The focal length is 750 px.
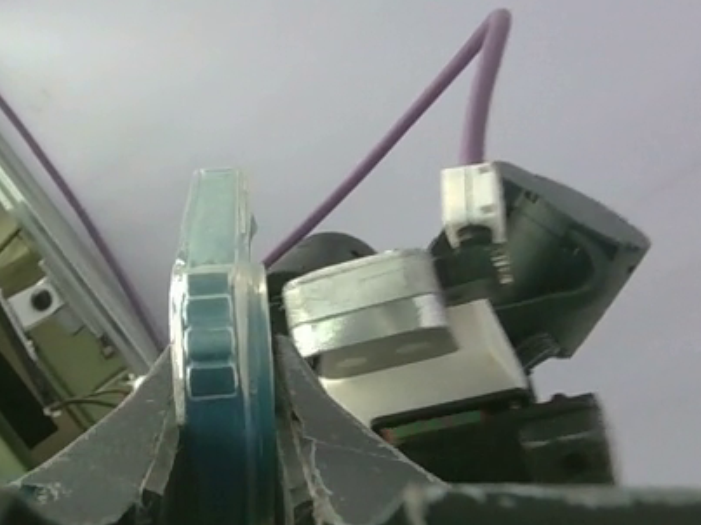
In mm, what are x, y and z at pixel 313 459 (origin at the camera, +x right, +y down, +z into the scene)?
(-4, 22, 84)

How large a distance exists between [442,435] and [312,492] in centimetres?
16.2

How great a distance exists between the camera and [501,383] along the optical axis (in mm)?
234

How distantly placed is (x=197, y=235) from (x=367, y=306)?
4.03 inches

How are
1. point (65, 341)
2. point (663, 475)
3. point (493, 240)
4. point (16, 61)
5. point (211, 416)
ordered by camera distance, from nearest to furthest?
point (211, 416)
point (493, 240)
point (663, 475)
point (16, 61)
point (65, 341)

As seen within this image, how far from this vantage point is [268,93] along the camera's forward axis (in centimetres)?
63.9

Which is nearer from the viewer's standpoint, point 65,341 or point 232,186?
point 232,186

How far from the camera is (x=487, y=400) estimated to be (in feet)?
0.774

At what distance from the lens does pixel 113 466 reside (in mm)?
80

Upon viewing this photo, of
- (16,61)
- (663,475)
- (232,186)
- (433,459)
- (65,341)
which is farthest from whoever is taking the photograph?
(65,341)

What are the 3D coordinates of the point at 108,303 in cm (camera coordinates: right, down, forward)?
(-25.1, 4.2, 75.2)

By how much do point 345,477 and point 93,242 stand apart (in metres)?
0.736

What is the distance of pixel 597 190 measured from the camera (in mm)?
581

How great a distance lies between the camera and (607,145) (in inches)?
22.31

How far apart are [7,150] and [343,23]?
0.390 m

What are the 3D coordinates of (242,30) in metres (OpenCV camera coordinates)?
(-0.091, -0.195, 0.624)

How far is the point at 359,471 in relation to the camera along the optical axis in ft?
0.266

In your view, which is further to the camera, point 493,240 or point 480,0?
point 480,0

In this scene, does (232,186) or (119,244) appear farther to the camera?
(119,244)

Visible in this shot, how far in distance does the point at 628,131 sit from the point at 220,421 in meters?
0.522

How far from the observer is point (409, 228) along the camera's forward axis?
0.637 meters

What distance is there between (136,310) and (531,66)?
0.451 meters

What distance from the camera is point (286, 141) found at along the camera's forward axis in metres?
0.649
